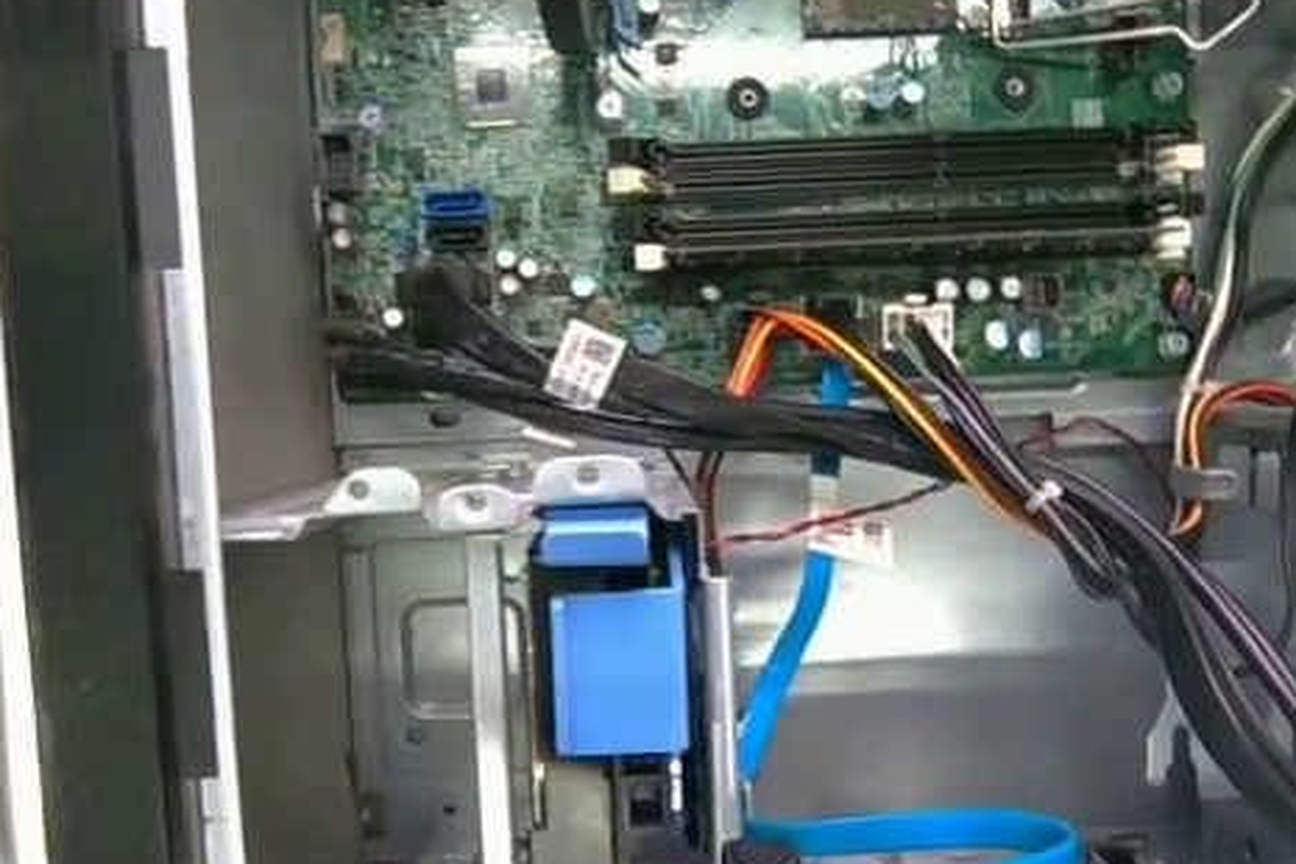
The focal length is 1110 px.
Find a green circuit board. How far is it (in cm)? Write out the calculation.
Location: (441, 76)
Edges: (319, 80), (1191, 80)
Apparent size = 1191 - 319 = 872 px
Real size ≈ 24.7 cm
Distance = focal length · real size / apparent size = 1110 · 24.7 / 872 = 31.4 cm
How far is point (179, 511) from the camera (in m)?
0.166
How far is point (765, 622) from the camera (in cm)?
33.9
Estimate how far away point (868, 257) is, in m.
0.307
